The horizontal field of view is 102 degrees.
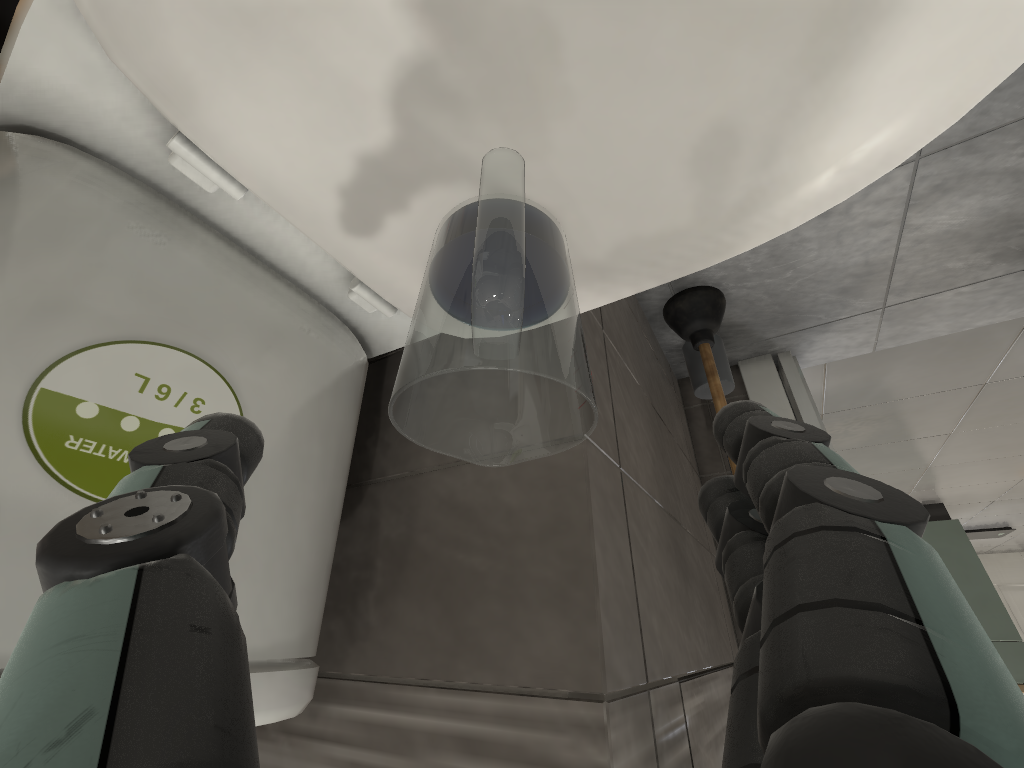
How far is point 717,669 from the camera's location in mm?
655

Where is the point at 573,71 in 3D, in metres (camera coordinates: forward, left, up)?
(0.215, -0.032, 0.161)

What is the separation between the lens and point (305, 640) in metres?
0.32

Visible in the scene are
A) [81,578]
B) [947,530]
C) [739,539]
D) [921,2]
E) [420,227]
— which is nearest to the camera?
[81,578]

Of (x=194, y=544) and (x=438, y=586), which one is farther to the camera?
(x=438, y=586)

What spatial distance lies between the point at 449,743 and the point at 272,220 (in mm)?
448

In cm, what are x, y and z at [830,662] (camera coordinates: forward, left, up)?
(4.7, -3.6, -3.1)

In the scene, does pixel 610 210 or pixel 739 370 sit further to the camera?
pixel 739 370

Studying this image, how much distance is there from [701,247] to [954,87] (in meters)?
0.14

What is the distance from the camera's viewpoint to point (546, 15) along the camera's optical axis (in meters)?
0.20

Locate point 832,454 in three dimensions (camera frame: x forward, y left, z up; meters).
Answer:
(0.105, -0.081, -0.018)

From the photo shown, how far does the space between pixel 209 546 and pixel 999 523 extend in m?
4.17

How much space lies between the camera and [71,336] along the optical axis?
24.6 cm

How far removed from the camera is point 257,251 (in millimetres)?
374

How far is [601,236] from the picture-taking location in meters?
0.30

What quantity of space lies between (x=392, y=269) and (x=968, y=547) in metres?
3.13

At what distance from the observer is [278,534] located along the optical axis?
12.49 inches

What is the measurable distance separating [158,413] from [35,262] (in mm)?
107

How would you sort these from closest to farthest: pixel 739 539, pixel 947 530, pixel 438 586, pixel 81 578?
1. pixel 81 578
2. pixel 739 539
3. pixel 438 586
4. pixel 947 530

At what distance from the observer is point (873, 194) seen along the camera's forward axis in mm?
721

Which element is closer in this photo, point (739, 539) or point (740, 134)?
point (739, 539)

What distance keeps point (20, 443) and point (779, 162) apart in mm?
453

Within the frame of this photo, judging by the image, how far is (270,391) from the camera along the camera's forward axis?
0.34 m
